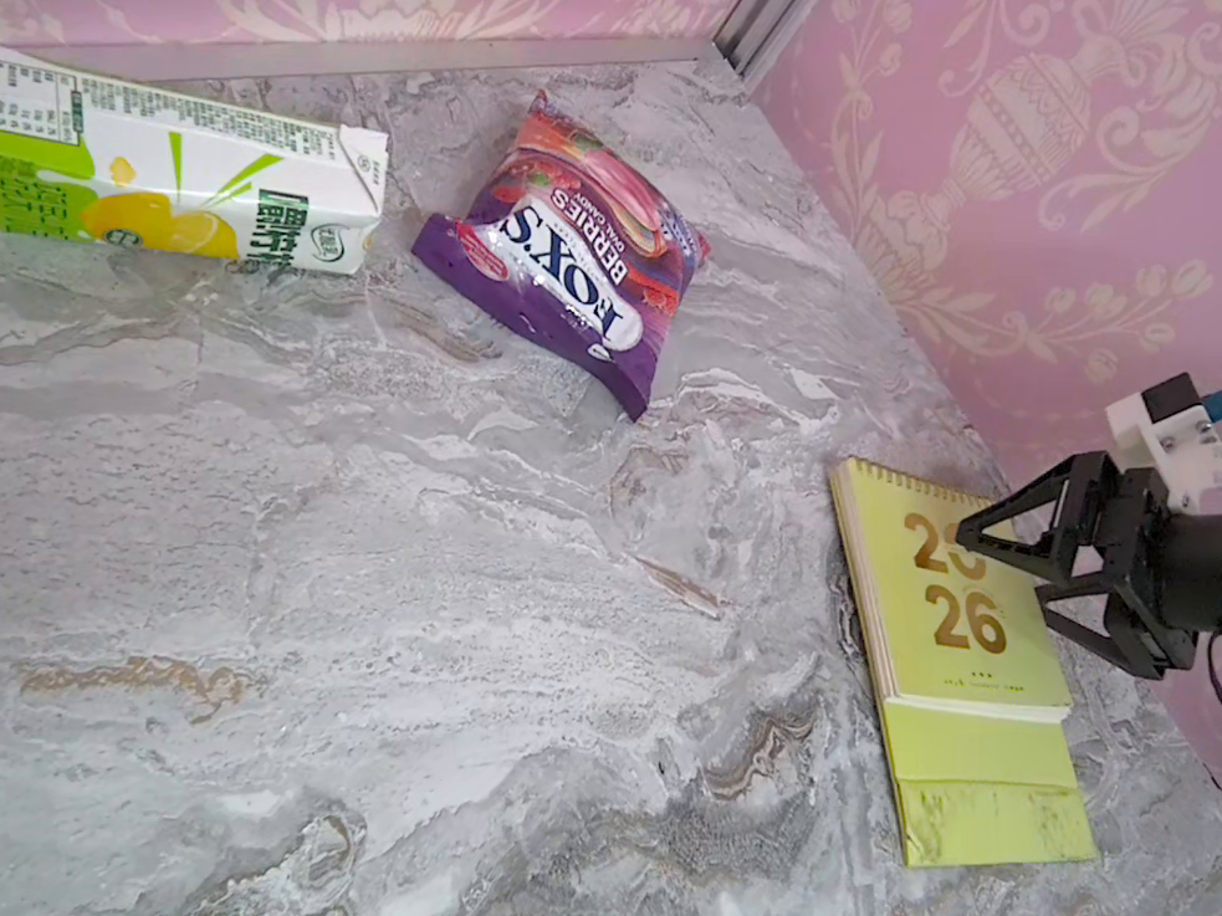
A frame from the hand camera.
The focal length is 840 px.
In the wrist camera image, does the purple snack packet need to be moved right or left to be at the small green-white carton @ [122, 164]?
left
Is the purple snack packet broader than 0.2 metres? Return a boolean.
false
